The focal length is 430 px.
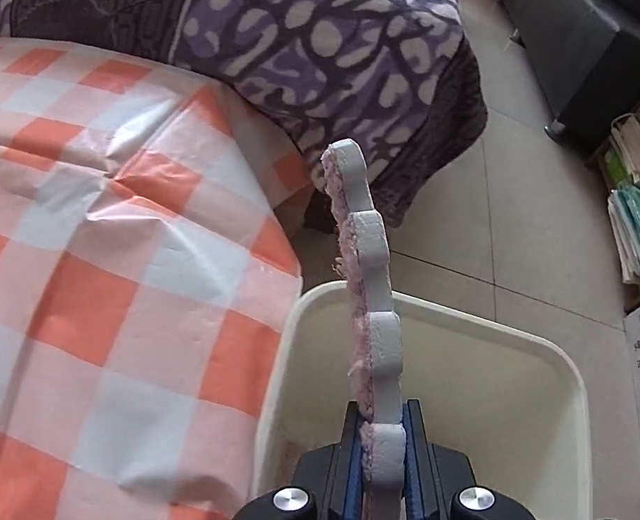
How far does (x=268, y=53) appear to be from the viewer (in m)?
0.392

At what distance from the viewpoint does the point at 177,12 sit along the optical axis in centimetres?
37.9

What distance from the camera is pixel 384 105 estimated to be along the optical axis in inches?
15.42

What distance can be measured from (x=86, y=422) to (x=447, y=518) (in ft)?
0.637

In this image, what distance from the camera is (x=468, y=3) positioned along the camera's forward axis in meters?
1.628

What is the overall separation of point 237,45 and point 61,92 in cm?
17.6

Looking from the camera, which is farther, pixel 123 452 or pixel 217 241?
pixel 217 241

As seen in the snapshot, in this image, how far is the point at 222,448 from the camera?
195 mm

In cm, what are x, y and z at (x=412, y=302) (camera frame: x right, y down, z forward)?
(5.9, 2.7, 27.4)

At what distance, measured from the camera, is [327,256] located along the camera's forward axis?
2.013 ft

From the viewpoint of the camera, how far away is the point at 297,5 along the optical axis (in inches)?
14.68

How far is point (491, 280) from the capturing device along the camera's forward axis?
2.192ft

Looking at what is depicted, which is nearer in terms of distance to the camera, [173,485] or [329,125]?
[173,485]

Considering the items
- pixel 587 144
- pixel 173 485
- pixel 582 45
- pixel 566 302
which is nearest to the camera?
pixel 173 485

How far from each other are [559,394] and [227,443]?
240 millimetres

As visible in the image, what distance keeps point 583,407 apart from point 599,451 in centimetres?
40.7

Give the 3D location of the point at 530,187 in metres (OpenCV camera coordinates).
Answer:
(0.453, -0.170, 0.858)

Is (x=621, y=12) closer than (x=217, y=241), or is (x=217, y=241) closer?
(x=217, y=241)

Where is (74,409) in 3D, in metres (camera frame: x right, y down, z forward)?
(-0.132, 0.073, 0.192)

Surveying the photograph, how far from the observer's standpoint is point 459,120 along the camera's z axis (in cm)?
45.4

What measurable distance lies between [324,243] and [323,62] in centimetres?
28.9

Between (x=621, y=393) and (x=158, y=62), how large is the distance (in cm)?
84.2

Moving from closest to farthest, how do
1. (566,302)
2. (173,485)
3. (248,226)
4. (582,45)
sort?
(173,485) → (248,226) → (566,302) → (582,45)
